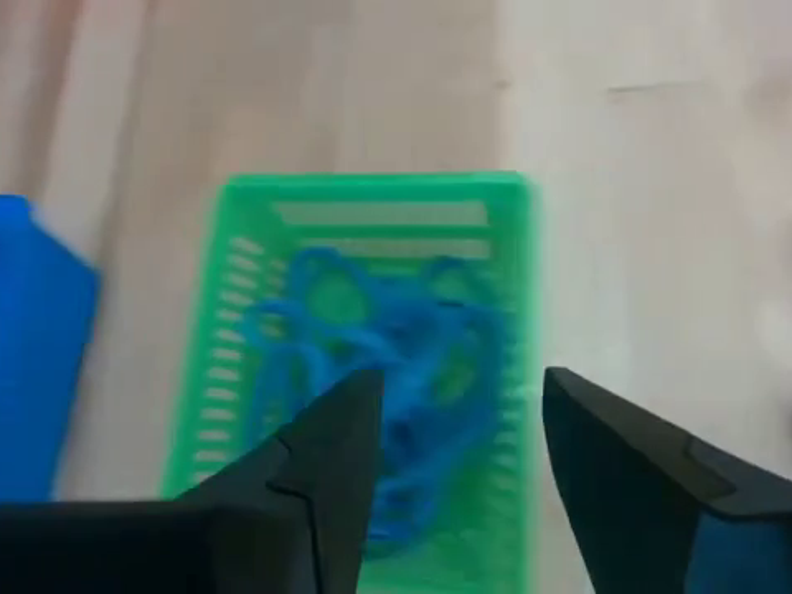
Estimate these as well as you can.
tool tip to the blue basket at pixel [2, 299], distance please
about 0.181 m
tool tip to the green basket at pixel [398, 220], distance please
about 0.102 m
